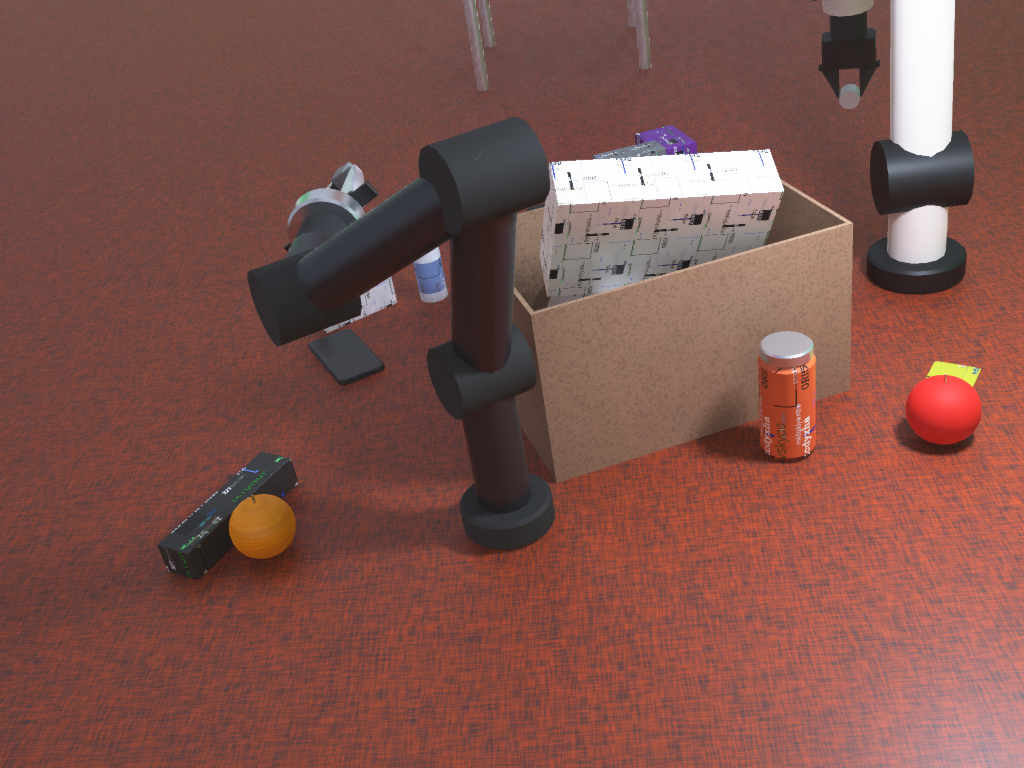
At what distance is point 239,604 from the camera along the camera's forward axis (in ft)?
3.81

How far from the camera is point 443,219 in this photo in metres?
0.93

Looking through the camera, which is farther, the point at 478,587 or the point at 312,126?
the point at 312,126

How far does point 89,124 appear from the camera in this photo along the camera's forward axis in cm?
282.6

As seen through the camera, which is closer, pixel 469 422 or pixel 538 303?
pixel 469 422

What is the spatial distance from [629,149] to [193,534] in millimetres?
835

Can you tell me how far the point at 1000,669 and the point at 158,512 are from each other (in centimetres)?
92.9

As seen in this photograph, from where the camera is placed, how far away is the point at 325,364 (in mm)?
1559

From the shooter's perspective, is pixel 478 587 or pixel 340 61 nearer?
pixel 478 587

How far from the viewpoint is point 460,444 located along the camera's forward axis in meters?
1.35

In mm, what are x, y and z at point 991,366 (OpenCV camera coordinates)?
(579, -21, 1333)

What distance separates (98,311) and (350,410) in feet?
2.07

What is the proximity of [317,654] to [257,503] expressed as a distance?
0.20 m

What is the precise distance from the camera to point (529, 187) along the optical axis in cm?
91.3

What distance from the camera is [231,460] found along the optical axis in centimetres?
139.9

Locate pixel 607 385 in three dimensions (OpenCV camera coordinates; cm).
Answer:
(10.5, 0.2, 121.9)

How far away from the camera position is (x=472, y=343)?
3.421 feet
